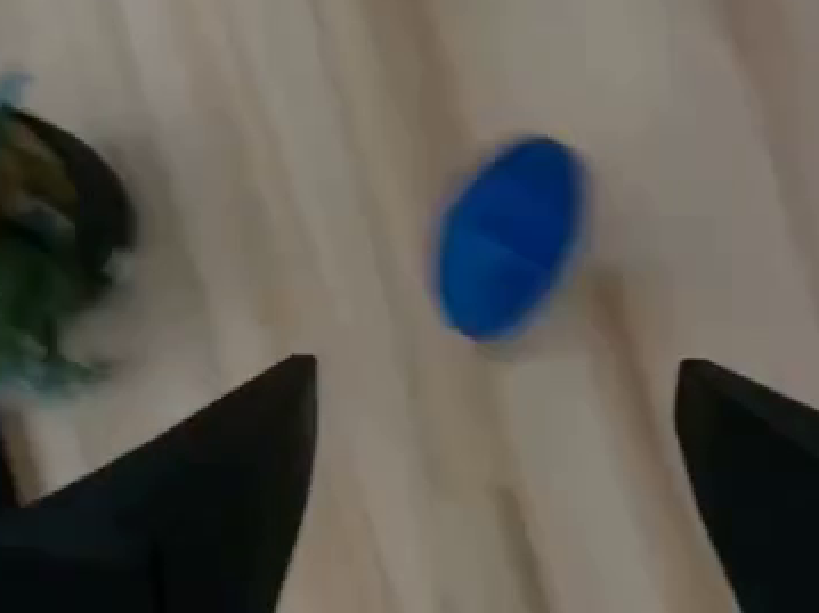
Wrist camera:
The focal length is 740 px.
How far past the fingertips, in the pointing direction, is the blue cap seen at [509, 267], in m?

0.109 metres

